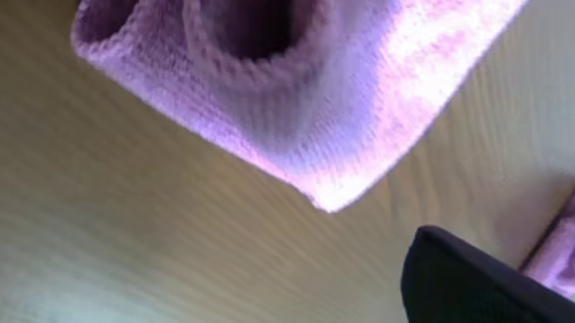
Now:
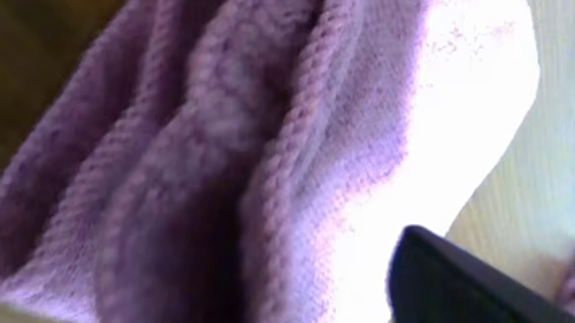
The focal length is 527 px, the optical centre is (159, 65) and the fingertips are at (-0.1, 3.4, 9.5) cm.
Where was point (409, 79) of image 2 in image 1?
out of view
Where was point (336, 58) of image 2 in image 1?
out of view
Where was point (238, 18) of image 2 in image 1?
out of view
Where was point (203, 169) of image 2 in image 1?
out of view
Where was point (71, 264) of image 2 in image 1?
[154, 33]
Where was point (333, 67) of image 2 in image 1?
out of view
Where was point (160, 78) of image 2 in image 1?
out of view
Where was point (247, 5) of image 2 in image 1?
out of view
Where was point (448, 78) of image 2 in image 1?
out of view
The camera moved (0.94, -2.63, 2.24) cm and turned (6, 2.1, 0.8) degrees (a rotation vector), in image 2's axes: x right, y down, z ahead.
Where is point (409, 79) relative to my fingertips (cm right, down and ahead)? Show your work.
Same point in image 1: out of view, so can't triangulate
Depth by eye ≈ 11.4 cm
Right of the camera = (x − centre x) × depth ÷ focal length = (409 − 159) × 11.4 ÷ 527 = 5.4 cm
Down from the camera = (y − centre y) × depth ÷ focal length = (79 − 65) × 11.4 ÷ 527 = 0.3 cm
From the fingertips = (right, down, depth) − fingertips = (5.4, 0.3, 11.4) − (-0.1, 3.4, 9.5) = (5.5, -3.1, 1.9) cm
If I closed now, would that point be between the fingertips? no
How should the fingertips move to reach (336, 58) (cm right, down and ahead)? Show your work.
Same point in image 1: out of view, so can't triangulate
Depth by eye ≈ 8.6 cm
Right of the camera = (x − centre x) × depth ÷ focal length = (336 − 159) × 8.6 ÷ 527 = 2.9 cm
Down from the camera = (y − centre y) × depth ÷ focal length = (58 − 65) × 8.6 ÷ 527 = -0.1 cm
From the fingertips = (right, down, depth) − fingertips = (2.9, -0.1, 8.6) − (-0.1, 3.4, 9.5) = (3.0, -3.5, -0.9) cm
If I closed now, would that point be between the fingertips? no
